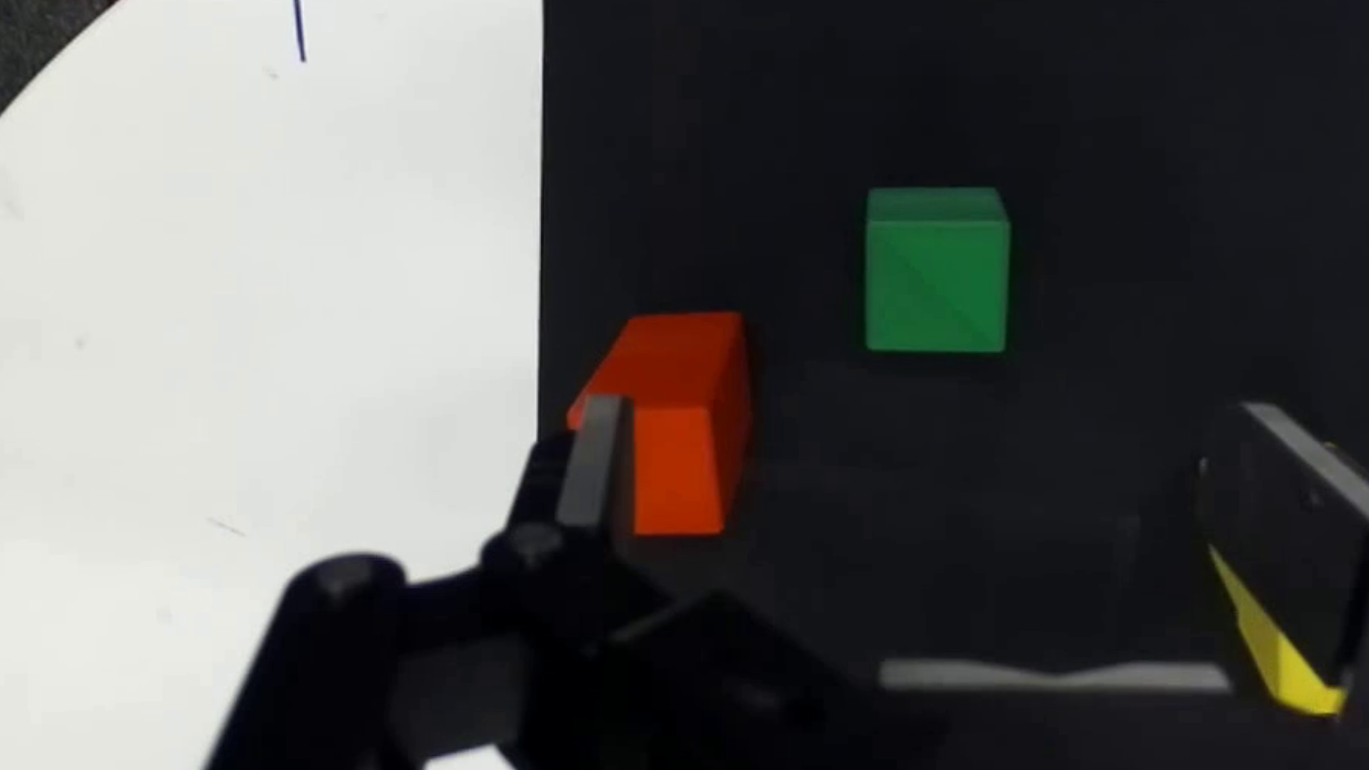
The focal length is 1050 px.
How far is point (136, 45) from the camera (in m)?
0.447
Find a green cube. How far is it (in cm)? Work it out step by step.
Location: (940, 228)
Opposite edges: (937, 188), (937, 352)
Span in pixels = 352 - 188 = 164 px
Physical span: about 6.2 cm
Depth = focal length * physical span / span in pixels = 1050 * 6.2 / 164 = 39.7 cm
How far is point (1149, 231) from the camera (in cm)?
40.5
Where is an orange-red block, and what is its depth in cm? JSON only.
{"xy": [674, 362], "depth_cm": 39.3}
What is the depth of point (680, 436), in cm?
35.6
